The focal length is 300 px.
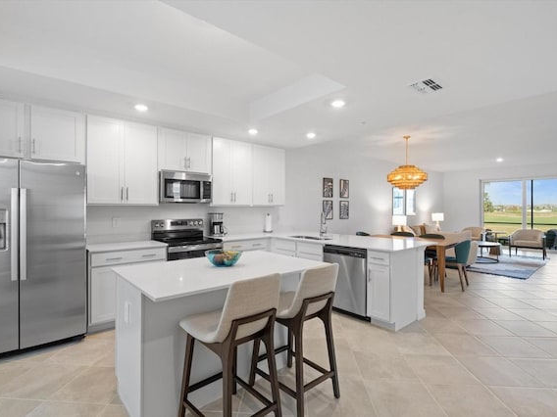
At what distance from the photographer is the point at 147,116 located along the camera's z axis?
346 centimetres

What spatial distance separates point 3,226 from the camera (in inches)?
101

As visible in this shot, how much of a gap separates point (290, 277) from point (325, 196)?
3.98m

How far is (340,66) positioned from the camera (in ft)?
7.77

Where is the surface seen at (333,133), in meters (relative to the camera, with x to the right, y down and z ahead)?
(0.79, -1.08, 4.41)

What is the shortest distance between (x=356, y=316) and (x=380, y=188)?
5.00 meters

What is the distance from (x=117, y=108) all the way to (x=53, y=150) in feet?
2.47

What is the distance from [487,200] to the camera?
405 inches

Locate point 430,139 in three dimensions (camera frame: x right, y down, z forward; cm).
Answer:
(291, -132, 591)

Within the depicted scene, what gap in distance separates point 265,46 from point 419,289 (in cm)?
319

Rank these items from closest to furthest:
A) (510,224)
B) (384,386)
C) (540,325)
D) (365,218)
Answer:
1. (384,386)
2. (540,325)
3. (365,218)
4. (510,224)

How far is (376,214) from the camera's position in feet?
25.7

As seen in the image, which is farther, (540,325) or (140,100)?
(540,325)

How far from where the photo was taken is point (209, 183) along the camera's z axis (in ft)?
13.7

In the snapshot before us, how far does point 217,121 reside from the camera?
369cm

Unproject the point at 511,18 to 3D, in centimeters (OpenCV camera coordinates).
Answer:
(133, -110, 179)

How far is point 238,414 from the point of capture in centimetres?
197

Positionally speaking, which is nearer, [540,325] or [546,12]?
[546,12]

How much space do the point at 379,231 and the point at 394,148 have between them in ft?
7.37

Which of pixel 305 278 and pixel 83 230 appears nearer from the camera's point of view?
pixel 305 278

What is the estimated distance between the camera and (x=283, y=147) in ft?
17.4

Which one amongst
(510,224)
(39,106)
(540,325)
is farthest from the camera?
(510,224)

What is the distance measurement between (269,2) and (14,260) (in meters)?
2.88
